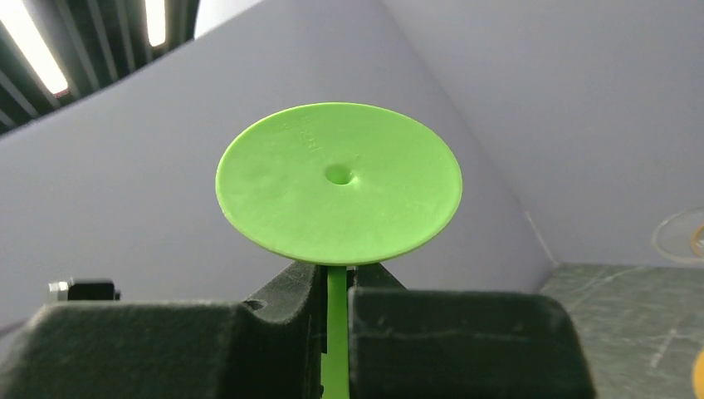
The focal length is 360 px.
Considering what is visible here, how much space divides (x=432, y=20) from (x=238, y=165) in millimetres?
748

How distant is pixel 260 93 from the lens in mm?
683

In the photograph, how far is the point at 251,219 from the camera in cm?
10.1

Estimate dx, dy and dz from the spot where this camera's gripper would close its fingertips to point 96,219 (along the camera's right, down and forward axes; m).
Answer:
(-0.403, 0.014, 0.407)

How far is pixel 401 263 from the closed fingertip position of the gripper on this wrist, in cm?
61.1

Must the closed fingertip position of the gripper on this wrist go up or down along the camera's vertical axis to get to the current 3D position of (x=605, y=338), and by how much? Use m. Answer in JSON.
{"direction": "down", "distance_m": 0.229}

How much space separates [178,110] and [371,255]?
0.642m

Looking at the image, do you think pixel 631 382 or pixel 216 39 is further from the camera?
pixel 216 39

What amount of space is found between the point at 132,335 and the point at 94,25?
3.306 m

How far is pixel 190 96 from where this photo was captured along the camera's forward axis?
638 mm

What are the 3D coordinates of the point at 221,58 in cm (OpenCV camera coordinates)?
(-25.6, -25.9, 66.7)

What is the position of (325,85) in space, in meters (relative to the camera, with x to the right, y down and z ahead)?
(-0.067, -0.230, 0.735)

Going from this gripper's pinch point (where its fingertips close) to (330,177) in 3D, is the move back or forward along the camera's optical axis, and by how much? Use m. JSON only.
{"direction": "back", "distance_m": 0.029}

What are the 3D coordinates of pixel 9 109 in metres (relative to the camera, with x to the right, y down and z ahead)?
(-2.522, -0.639, 2.578)

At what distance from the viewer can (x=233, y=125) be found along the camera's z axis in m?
0.656

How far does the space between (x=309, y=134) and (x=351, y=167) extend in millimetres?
21

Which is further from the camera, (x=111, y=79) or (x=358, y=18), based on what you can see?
(x=111, y=79)

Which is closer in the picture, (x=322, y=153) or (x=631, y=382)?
(x=322, y=153)

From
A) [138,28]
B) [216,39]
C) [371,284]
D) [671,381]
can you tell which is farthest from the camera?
[138,28]

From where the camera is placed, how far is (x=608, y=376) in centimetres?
57.0

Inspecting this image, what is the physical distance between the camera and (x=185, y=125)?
24.68 inches

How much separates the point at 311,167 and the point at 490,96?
0.726 meters

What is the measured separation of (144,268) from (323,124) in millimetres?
567

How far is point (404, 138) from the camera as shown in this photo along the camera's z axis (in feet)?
0.413

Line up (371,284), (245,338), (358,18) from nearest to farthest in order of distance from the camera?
(245,338)
(371,284)
(358,18)

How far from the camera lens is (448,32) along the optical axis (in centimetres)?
72.9

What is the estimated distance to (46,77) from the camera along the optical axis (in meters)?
2.550
